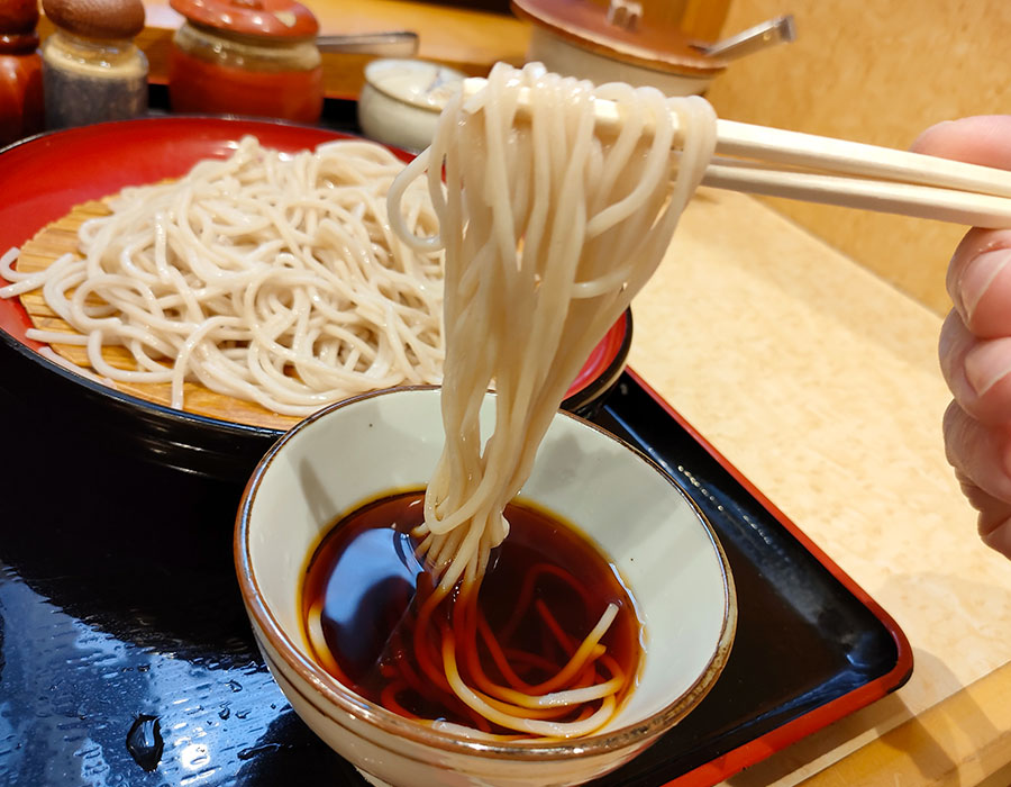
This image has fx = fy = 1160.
Prompt: Any idea how wide the metal ladle handle at column 372, row 43 is? Reply in plain English.
Response: About 1.1 centimeters.

Prompt: Which has more distance from the camera: the bamboo mat or the bundle of noodles held up? Reply in plain English.
Response: The bamboo mat is more distant.

